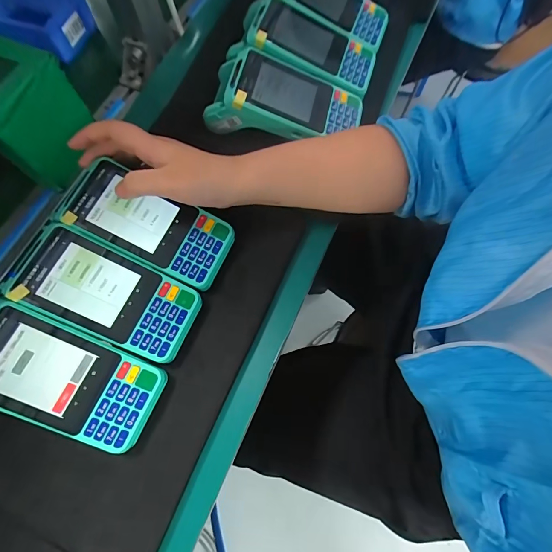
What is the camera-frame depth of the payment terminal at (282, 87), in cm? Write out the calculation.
Edge pixels: (217, 74), (358, 125)
True span across the line of sight ≈ 17.0 cm
Span in pixels = √((358 − 217)² + (125 − 74)²) = 150 px
Focal length ≈ 330 px
Depth = focal length × true span ÷ span in pixels = 330 × 17.0 ÷ 150 = 37.4 cm
